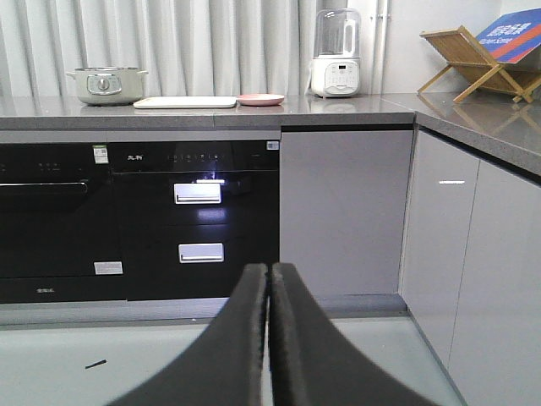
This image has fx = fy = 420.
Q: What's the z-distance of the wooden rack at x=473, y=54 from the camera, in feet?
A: 5.3
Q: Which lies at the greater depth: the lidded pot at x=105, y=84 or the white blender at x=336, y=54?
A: white blender
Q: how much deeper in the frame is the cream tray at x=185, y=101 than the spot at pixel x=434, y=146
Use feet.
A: 1.2
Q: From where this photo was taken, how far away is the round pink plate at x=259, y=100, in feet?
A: 5.2
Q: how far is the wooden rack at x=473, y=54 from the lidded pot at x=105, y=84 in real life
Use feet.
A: 4.6
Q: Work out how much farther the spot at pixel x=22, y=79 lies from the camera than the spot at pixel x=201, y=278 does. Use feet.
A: 1.1
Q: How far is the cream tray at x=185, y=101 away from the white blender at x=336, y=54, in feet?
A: 2.3
